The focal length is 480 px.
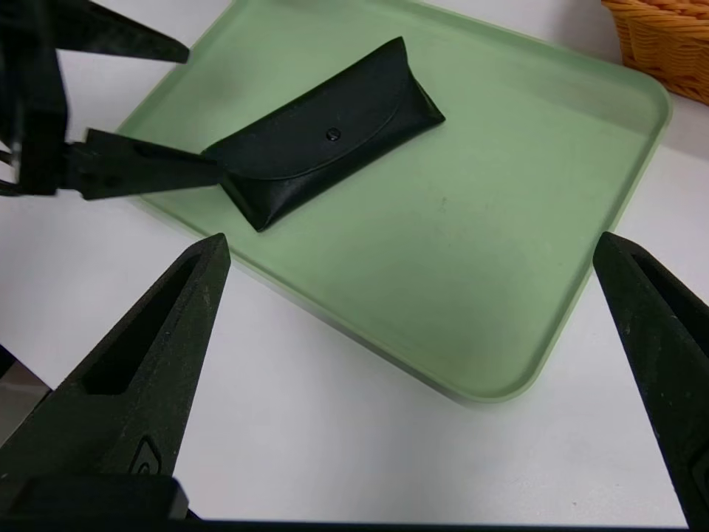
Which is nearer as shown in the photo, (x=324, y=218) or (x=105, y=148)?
(x=105, y=148)

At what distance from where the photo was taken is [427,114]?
14.05 inches

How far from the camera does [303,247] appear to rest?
34.7cm

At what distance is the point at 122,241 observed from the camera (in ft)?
1.251

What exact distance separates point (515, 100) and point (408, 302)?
18.1 centimetres

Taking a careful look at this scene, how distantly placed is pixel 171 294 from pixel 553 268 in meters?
0.268

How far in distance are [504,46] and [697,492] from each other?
386mm

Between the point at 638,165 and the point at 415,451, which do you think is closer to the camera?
the point at 415,451

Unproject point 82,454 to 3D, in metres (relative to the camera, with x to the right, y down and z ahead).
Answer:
(-0.036, 0.025, 0.065)

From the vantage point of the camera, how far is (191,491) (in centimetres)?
29.9

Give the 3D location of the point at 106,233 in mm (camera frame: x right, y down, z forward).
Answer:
(-198, -26, 387)

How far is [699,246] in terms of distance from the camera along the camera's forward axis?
29.8 cm

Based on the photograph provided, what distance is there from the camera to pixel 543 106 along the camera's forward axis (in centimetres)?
35.8

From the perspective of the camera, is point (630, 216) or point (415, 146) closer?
point (630, 216)

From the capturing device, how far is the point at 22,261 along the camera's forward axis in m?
0.393

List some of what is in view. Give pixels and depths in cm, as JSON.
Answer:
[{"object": "pouch", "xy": [329, 137], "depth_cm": 33.8}]

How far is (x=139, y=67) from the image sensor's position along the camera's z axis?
0.458 meters

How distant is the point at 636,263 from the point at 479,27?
0.357m
